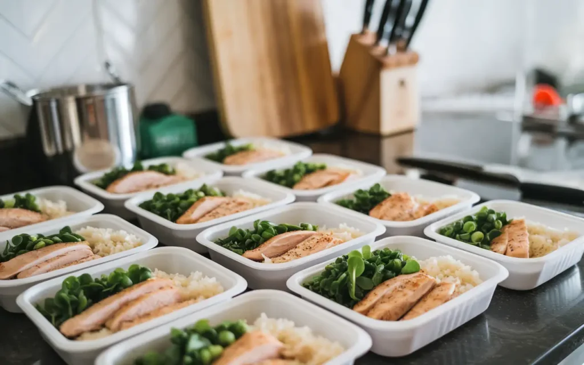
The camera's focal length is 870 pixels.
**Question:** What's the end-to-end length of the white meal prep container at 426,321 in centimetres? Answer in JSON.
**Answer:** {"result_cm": 16.7}

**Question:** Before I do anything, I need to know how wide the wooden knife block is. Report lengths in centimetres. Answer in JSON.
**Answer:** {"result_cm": 11.9}

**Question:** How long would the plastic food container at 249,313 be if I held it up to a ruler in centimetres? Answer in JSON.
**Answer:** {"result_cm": 20.4}

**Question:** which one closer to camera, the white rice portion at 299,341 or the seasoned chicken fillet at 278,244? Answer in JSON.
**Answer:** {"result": "white rice portion"}

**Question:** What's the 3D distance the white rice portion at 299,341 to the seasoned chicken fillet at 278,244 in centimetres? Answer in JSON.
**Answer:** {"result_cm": 15.3}

